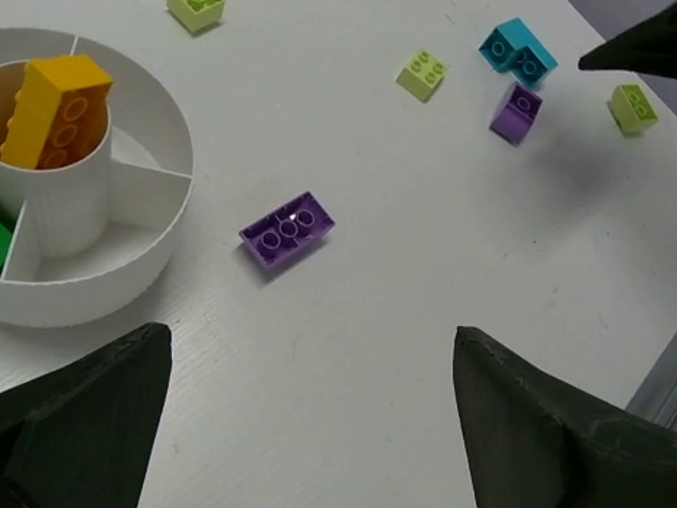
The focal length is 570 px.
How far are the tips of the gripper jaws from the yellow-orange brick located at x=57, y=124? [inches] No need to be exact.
I estimate 7 in.
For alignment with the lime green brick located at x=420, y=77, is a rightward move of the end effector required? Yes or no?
Yes
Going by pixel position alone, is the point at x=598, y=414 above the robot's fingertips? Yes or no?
No.
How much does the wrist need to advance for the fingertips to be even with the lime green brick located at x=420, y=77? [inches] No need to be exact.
15 in from the fingertips.
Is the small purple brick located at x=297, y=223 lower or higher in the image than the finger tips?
The small purple brick located at x=297, y=223 is higher in the image.
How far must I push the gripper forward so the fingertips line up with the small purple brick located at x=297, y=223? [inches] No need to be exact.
About 8 in.
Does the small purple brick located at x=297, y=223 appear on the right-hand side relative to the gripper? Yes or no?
No
